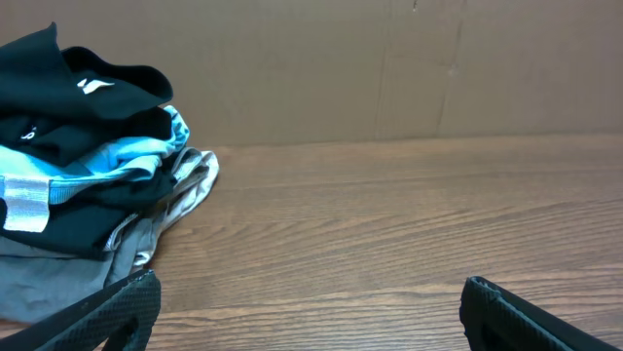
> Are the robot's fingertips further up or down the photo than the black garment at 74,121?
down
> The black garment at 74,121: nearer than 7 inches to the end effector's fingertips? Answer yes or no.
no
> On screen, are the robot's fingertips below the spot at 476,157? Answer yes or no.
yes
